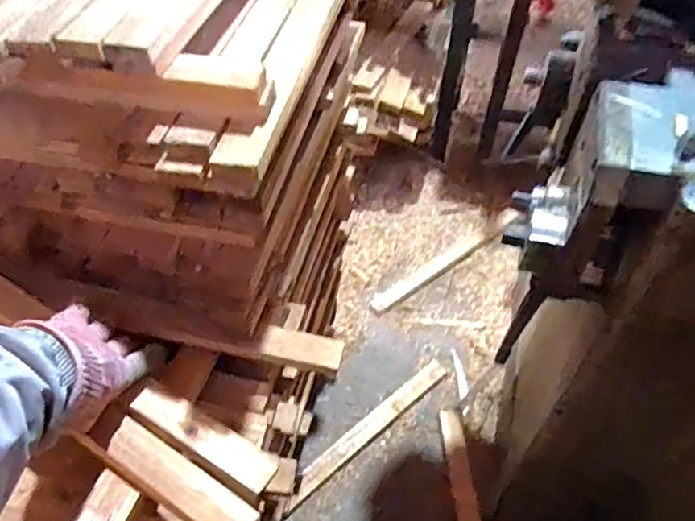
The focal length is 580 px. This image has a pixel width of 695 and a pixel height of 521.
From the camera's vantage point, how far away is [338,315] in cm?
142.3

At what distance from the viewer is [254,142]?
0.482 metres

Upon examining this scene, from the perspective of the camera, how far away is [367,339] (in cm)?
139.5

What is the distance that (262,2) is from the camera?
653mm

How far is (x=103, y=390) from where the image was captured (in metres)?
0.465

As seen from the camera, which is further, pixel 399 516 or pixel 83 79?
pixel 399 516

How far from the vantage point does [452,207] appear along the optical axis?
170.9 centimetres

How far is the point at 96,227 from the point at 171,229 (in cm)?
10.1

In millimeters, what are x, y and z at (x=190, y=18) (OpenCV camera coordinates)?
(-141, -211, 519)

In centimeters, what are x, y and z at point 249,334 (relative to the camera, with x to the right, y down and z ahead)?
(-11.1, 8.3, 62.7)

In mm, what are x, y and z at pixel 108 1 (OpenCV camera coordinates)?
(-212, -226, 508)

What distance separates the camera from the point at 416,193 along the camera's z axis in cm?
175.9

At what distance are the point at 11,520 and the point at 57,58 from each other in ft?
1.396

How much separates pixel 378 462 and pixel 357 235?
2.089ft

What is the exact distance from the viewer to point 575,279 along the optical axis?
630 mm

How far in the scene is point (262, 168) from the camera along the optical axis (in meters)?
0.486

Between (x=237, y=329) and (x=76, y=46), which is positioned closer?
(x=76, y=46)

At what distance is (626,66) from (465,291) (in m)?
0.859

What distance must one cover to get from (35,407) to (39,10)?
0.345 meters

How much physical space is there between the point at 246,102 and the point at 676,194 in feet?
1.258

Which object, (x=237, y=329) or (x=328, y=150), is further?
(x=328, y=150)

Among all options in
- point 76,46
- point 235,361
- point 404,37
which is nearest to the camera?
point 76,46

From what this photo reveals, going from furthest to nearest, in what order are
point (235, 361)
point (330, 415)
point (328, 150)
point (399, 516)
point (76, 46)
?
point (330, 415)
point (399, 516)
point (328, 150)
point (235, 361)
point (76, 46)
